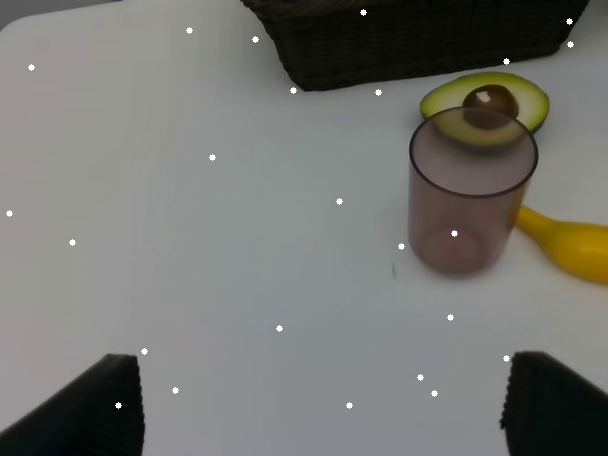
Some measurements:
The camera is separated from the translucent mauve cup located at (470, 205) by 30.3 cm.
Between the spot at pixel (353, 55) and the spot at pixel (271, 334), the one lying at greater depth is the spot at pixel (353, 55).
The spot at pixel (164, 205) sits 42.0 cm from the camera.
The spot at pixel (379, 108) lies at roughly 46.7 cm from the camera.
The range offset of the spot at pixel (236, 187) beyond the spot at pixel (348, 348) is 7.8 cm.
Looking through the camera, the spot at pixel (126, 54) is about 52.1 cm away.
